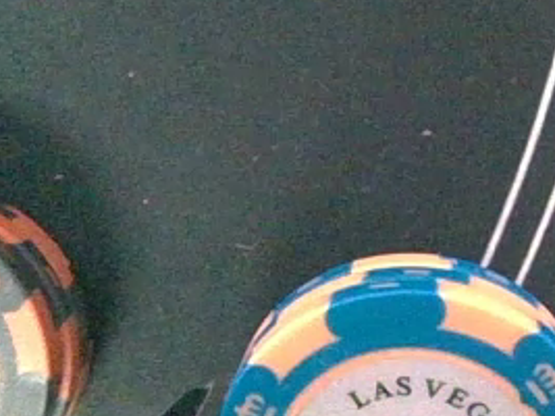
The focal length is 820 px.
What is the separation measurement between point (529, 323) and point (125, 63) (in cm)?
5.7

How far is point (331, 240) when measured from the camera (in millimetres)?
105

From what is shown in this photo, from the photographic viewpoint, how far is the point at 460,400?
8.2cm

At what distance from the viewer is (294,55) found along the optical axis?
0.328ft

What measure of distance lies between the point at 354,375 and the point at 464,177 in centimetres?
3.2

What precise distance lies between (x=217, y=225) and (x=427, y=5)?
3.8cm

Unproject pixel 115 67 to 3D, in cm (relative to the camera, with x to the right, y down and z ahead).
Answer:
(-2.0, -1.7, 10.2)

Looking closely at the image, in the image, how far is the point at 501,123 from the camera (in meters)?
0.100

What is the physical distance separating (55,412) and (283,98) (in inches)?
1.80

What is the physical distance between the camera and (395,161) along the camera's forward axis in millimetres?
102

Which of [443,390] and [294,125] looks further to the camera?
[294,125]

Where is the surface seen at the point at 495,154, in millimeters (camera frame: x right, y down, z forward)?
(28, -7, 101)

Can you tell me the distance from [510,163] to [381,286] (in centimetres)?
3.0

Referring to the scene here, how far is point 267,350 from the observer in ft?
0.277

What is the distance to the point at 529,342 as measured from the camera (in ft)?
0.257

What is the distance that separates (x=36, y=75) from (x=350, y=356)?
0.172ft

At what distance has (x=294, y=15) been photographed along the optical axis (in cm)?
9.9

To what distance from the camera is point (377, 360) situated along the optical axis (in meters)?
0.082

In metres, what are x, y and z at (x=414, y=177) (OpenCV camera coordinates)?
(0.018, -0.004, 0.102)
